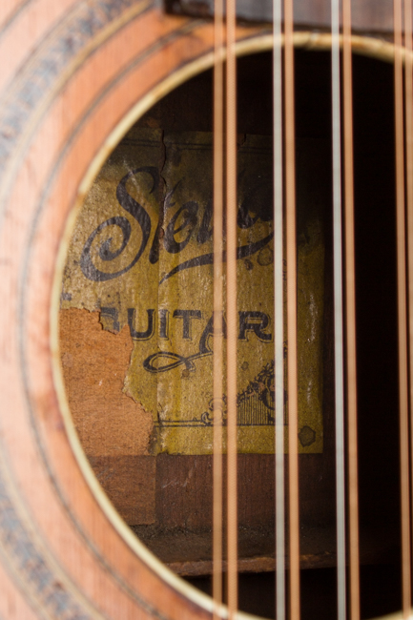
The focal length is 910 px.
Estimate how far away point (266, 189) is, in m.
0.172
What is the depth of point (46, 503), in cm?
10.7
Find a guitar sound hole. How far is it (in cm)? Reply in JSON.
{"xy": [171, 332], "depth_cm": 16.7}
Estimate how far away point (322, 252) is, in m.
0.175
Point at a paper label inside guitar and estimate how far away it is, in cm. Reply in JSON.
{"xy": [175, 289], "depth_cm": 16.8}
